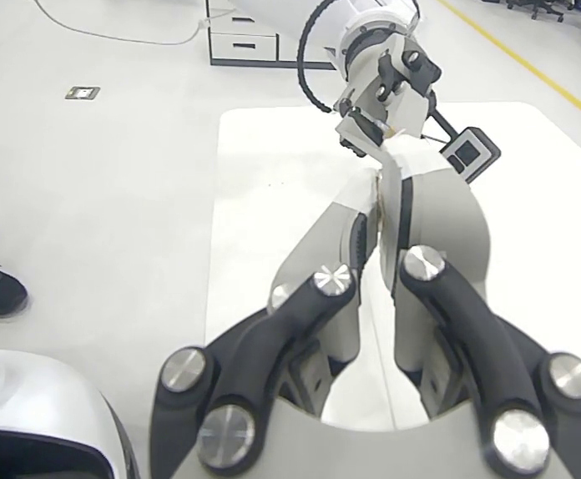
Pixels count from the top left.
Q1. Is point (6, 145) farther from the camera than the stalk at (468, 151), or is it the other way around?
A1. Point (6, 145)

Q2. How much distance lies between the stalk at (468, 151) and point (454, 153), point to point (millimetres)?
A2. About 12 millimeters

Q3. Which is more close to camera, point (163, 93) or point (62, 255)?
A3. Point (62, 255)

Q4. Need the closer of point (280, 227) and point (35, 413) to the camera.
A4. Point (280, 227)

